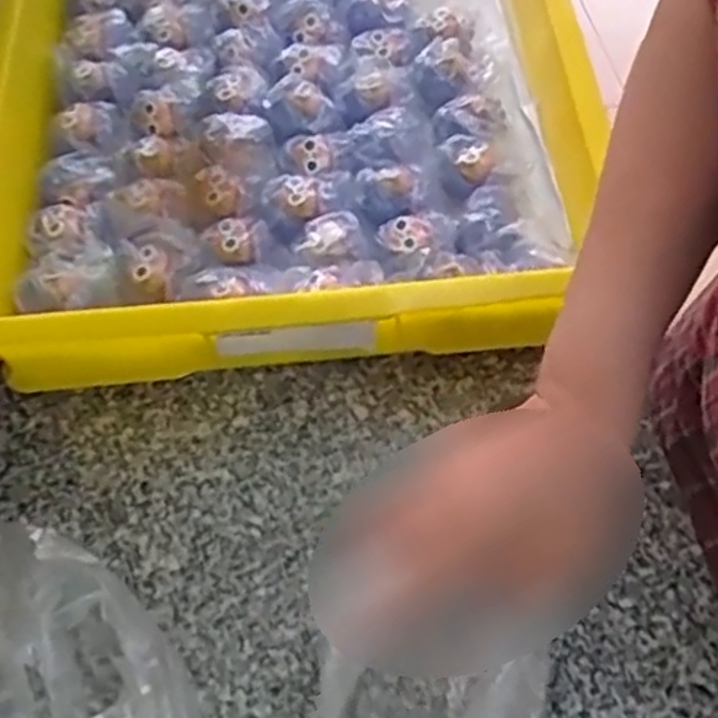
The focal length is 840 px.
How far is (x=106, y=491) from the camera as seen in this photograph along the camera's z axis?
0.53 m

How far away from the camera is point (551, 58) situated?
0.61m

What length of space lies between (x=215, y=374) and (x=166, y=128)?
18.9cm

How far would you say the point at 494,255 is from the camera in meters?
0.54

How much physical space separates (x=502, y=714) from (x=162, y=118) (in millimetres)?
447

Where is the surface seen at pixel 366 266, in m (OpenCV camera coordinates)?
(0.005, -0.060, 0.535)

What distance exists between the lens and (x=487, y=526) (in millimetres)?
399

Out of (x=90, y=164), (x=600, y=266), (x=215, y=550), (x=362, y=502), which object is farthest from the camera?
(x=90, y=164)

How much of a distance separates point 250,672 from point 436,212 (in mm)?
302

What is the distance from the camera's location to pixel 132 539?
518 millimetres

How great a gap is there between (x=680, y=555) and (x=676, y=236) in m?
0.21

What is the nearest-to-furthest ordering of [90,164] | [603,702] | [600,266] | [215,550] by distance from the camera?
[600,266] < [603,702] < [215,550] < [90,164]

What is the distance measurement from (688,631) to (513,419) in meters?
0.17

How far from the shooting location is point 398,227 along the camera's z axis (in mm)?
551

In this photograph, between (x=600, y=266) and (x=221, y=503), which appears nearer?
(x=600, y=266)

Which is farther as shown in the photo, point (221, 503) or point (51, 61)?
point (51, 61)

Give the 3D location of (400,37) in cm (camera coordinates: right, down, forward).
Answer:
(3.2, -25.1, 63.8)

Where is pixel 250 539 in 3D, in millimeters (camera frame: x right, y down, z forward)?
(-64, 106, 514)

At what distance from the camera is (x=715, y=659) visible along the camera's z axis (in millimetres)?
472

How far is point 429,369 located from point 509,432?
0.468ft

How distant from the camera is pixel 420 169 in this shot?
603mm

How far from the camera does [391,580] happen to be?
39.7 centimetres
